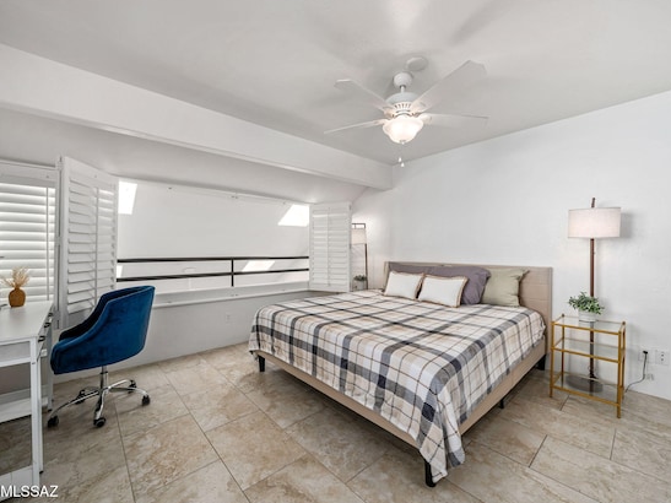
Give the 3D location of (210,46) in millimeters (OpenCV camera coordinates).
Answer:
(-775, -1279, 1903)

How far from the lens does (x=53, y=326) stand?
2.48 m

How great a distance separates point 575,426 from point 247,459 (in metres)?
2.25

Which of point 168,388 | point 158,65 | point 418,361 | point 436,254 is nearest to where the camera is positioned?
point 418,361

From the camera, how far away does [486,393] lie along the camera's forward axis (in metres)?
1.92

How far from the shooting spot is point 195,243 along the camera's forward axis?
14.4 feet

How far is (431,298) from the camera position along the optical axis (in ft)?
10.6

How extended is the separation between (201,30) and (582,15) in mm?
2115

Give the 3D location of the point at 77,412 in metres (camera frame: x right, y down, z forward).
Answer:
(-1.96, 1.23, 2.34)

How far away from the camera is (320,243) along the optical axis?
14.7 ft

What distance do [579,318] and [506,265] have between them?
3.02 feet

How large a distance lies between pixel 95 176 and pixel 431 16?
9.39ft

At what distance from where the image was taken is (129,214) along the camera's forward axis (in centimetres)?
379

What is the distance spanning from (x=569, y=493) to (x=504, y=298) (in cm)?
180

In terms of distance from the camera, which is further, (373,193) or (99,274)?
(373,193)

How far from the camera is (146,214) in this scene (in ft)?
12.7

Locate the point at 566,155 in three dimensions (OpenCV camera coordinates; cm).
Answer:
(229, -95, 291)

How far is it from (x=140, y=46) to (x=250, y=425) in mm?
2612

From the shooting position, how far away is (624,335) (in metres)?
2.55

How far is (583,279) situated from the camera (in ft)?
9.23

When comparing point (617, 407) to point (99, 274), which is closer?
point (617, 407)

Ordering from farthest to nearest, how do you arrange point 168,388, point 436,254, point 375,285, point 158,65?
point 375,285, point 436,254, point 168,388, point 158,65

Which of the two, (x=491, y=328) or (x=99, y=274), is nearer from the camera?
(x=491, y=328)
